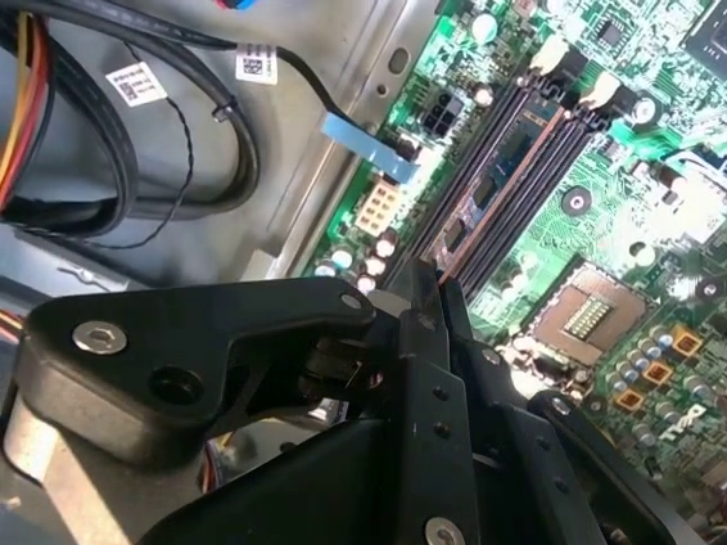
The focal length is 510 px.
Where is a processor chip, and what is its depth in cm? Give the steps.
Location: (592, 311)
Endpoints: (564, 354), (614, 279)
Size in the image = √((614 - 564)² + (354 - 279)²) = 90 px
True size ≈ 4.0 cm
Distance = focal length · true size / size in the image = 510 · 4.0 / 90 = 22.7 cm
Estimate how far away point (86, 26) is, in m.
0.156
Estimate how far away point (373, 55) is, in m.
0.188
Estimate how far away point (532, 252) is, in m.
0.211
